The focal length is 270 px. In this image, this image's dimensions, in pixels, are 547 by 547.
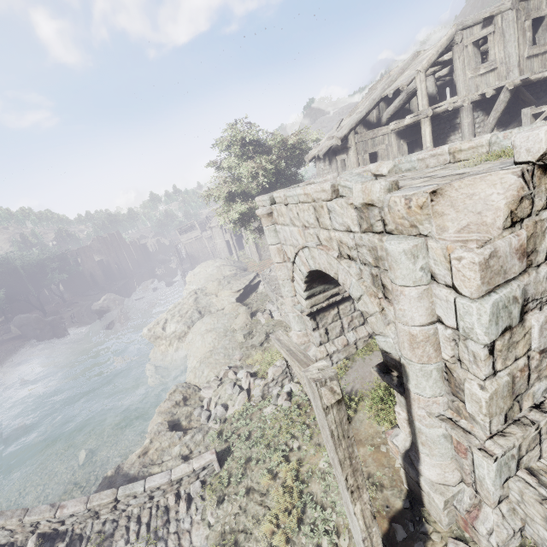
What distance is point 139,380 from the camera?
20031 millimetres

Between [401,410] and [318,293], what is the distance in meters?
3.98

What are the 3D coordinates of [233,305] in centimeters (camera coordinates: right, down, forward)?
(-281, 226, 1931)

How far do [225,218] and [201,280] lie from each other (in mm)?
12238

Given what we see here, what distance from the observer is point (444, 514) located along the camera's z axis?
4656mm

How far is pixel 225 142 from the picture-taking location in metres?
23.7

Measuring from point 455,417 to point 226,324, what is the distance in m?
14.9

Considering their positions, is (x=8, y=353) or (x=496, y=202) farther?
(x=8, y=353)

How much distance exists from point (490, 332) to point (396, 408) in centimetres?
338

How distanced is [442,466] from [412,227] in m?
4.16

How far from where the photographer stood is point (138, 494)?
7883 mm

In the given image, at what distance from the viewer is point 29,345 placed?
116 ft

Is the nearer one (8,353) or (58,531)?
(58,531)

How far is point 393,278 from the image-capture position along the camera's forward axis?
392cm

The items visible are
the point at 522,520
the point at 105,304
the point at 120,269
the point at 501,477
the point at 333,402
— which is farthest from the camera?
the point at 120,269

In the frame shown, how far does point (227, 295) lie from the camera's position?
2181 centimetres

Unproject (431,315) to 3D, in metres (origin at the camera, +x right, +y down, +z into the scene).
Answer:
(2.21, 0.59, 3.83)

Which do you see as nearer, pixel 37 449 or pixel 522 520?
pixel 522 520

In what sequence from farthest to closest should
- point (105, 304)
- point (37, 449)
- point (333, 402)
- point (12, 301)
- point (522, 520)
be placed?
point (12, 301)
point (105, 304)
point (37, 449)
point (522, 520)
point (333, 402)

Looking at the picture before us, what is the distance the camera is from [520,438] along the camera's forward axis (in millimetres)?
3643

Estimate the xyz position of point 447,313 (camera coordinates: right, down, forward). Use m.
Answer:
(2.31, 0.53, 3.63)

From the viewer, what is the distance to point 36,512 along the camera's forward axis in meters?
7.20

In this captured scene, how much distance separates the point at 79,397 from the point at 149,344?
274 inches
